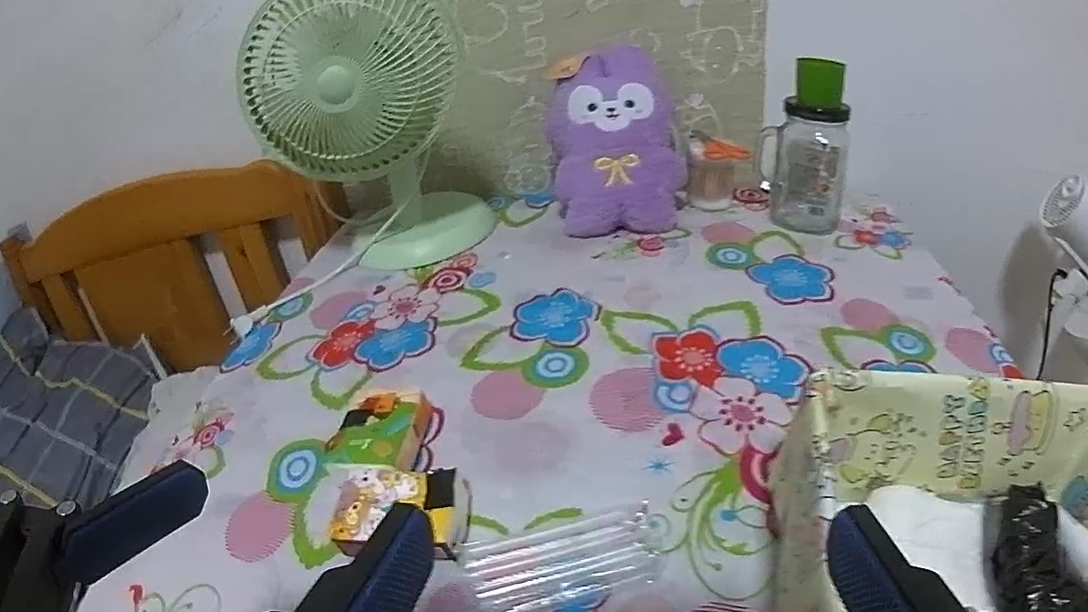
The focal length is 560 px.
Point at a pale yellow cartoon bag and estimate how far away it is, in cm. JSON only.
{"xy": [944, 433], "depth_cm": 24.6}
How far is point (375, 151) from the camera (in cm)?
45.1
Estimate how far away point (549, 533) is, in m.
0.30
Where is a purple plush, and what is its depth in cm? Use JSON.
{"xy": [610, 116], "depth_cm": 54.2}
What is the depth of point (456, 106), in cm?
62.0
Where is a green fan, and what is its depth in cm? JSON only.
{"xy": [347, 62], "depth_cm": 37.8}
